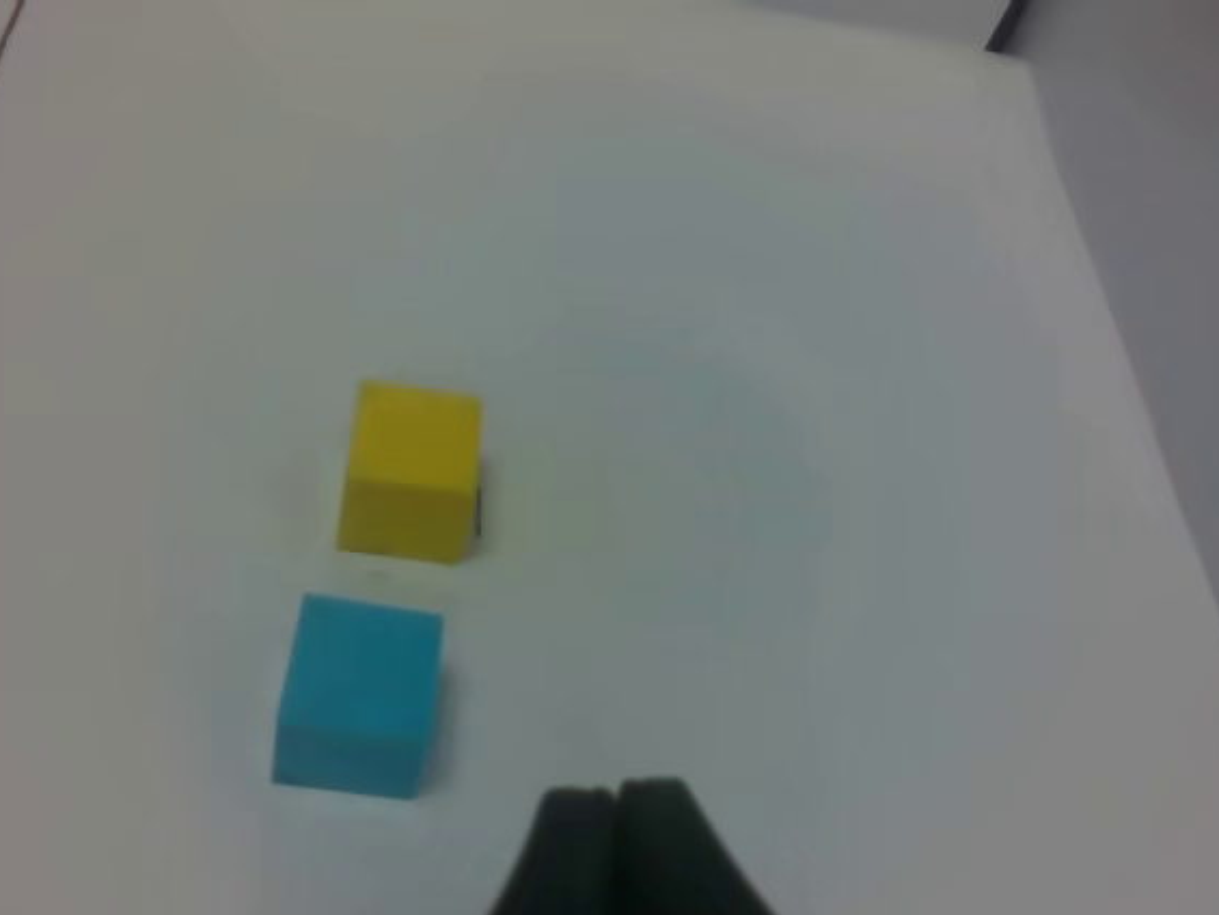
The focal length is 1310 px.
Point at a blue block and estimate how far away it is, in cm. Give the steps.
Location: (357, 711)
Endpoints: (344, 791), (376, 604)
Size in the image = √((376 − 344)² + (791 − 604)²) = 190 px
Actual size ≈ 5.3 cm
Depth = focal length × actual size ÷ size in the image = 1310 × 5.3 ÷ 190 = 36.5 cm
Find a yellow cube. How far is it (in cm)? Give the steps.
Location: (415, 441)
Endpoints: (400, 556), (426, 390)
Size in the image = √((426 − 400)² + (556 − 390)²) = 168 px
Actual size ≈ 5.4 cm
Depth = focal length × actual size ÷ size in the image = 1310 × 5.4 ÷ 168 = 42.1 cm
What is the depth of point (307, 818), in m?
0.36
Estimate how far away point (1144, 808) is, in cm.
43.4
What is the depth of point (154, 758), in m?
0.36
